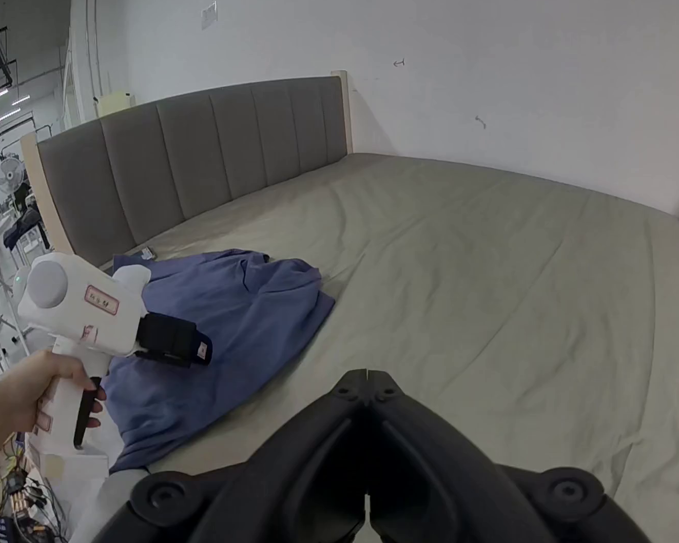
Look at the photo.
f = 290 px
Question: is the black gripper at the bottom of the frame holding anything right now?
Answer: No, its jaws look empty and it isn't touching anything visible.

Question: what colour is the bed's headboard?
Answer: The padded headboard is dark grey.

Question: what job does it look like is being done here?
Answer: It looks like someone is using hand-held grippers to handle a piece of cloth on a bed, maybe to fold or tidy it.

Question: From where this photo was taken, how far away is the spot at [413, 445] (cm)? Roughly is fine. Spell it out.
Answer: Seven centimetres

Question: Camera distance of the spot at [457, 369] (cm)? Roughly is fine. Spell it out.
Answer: Thirty centimetres

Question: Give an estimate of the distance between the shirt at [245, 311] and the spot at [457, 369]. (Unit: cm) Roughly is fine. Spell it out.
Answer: Twenty-nine centimetres

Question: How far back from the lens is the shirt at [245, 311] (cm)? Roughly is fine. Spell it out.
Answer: Forty-one centimetres

